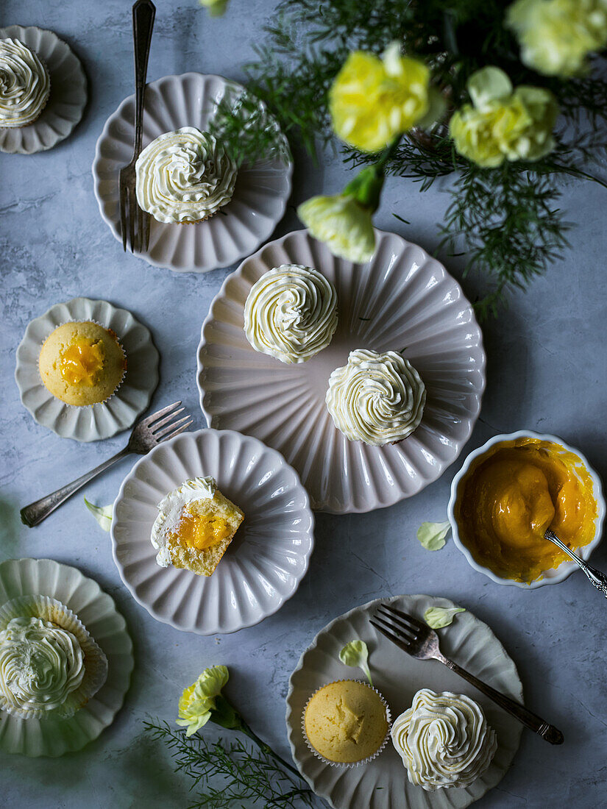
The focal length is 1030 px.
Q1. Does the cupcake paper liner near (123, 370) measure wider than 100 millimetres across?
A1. no

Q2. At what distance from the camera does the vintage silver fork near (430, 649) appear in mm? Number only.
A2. 755

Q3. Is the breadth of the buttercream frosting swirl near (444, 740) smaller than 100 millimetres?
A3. yes

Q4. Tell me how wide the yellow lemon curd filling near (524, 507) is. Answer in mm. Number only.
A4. 103

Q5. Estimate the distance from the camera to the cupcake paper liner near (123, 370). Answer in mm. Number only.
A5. 770

